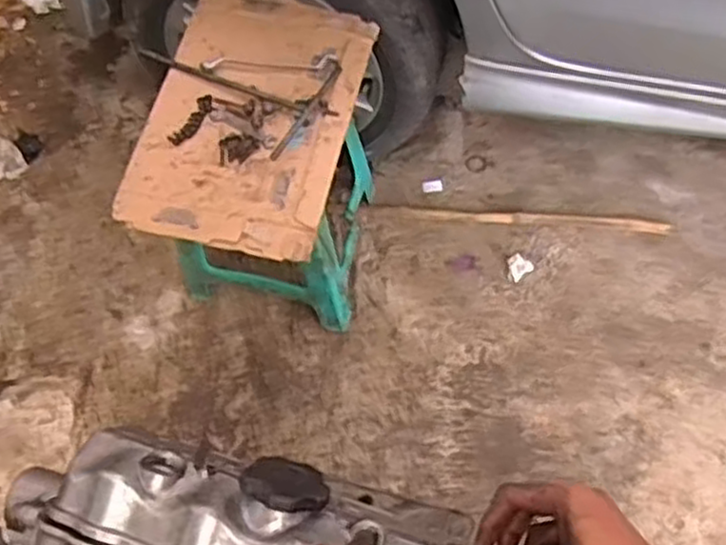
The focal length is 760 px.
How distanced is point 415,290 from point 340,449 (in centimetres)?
33.3

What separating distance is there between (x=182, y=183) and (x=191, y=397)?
19.79 inches

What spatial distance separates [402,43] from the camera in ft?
3.889

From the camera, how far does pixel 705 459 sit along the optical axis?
129.9 cm

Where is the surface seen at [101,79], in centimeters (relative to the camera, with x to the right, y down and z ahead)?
(-56.3, -41.5, 161.0)

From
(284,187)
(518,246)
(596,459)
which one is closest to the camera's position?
(284,187)

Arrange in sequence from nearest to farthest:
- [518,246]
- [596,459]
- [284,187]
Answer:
[284,187] → [596,459] → [518,246]

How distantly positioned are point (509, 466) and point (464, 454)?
7.8 centimetres

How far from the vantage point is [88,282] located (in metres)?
1.464

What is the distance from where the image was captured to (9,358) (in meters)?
1.397

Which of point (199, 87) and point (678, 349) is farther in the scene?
point (678, 349)

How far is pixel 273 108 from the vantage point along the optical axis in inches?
42.43

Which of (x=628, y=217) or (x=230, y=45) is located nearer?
(x=230, y=45)

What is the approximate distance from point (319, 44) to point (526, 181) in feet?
1.933

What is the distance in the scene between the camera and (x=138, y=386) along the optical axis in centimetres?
140.2

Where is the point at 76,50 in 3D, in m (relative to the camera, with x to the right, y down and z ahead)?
(-0.621, -0.479, 1.618)

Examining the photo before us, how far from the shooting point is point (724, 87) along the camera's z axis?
114.5 cm

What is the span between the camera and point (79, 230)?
4.909 feet

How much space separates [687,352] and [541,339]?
25.2cm

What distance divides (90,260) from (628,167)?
42.87 inches

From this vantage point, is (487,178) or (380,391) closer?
(380,391)

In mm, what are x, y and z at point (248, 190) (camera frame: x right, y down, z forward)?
(-156, -112, 1030)

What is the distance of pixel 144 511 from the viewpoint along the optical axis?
52.6 centimetres
